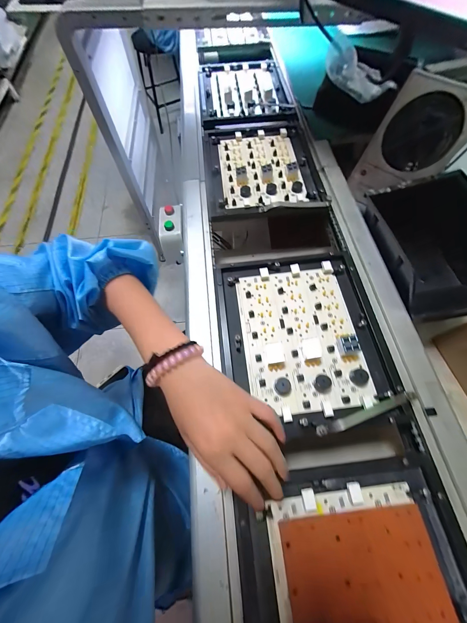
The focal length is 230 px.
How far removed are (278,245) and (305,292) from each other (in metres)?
0.220

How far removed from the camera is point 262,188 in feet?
1.572

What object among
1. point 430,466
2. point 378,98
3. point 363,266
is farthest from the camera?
point 378,98

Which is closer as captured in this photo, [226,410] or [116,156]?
[226,410]

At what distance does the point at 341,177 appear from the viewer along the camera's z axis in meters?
0.486

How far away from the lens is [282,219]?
1.572ft

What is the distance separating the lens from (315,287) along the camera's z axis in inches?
14.89

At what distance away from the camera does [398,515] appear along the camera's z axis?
251mm

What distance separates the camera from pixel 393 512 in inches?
9.95

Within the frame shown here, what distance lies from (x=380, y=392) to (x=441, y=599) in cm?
18.9

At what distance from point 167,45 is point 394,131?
163.4cm

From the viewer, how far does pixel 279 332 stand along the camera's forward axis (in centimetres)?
35.0

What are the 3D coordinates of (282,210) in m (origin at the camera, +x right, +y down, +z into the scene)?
(0.094, -0.195, 0.449)

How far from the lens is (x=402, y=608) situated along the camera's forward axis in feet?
0.729

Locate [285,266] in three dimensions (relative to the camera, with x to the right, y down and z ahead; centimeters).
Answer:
(8.8, -7.7, 39.9)

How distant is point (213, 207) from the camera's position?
45.3 centimetres

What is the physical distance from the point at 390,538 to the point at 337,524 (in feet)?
0.175

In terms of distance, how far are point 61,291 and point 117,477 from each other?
0.221m

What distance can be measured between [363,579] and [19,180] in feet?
8.279

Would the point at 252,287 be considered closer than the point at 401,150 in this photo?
Yes

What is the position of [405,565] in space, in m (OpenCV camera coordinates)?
(0.172, 0.255, 0.234)

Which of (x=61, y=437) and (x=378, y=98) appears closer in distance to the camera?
(x=61, y=437)

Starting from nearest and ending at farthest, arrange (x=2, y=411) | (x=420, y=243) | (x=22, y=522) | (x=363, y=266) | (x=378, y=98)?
(x=22, y=522) → (x=2, y=411) → (x=363, y=266) → (x=420, y=243) → (x=378, y=98)
